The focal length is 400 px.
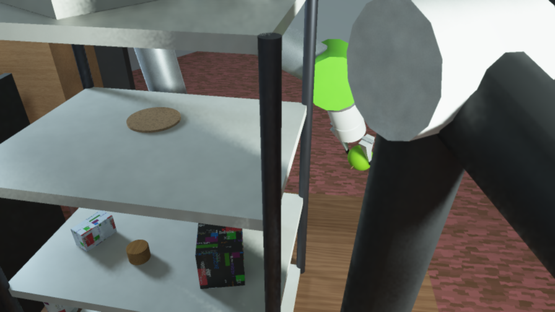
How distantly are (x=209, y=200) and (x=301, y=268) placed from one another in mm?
503

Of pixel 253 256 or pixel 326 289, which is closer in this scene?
pixel 253 256

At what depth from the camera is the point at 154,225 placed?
0.738 meters

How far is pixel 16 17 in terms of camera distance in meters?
0.394

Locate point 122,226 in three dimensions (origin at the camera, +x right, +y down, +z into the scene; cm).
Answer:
(-28.3, 12.9, 73.5)

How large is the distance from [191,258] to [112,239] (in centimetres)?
15.3

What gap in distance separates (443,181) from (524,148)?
88mm

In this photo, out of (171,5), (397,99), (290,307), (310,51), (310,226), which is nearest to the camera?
(397,99)

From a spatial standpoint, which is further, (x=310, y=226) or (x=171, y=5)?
(x=310, y=226)

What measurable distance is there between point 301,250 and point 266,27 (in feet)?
2.027

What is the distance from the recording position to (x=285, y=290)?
2.828 feet

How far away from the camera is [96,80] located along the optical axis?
2.591 m

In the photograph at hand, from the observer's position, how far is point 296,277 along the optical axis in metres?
0.892

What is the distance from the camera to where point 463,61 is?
234 mm

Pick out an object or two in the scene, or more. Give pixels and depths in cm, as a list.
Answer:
- box [93, 230]: 67.8 cm
- coaster [153, 119]: 64.4 cm
- cylinder [138, 252]: 64.6 cm

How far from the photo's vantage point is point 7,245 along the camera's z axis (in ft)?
3.670

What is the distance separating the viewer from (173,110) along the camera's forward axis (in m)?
0.673

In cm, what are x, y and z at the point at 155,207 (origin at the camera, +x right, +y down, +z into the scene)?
(-14.1, 6.0, 46.4)
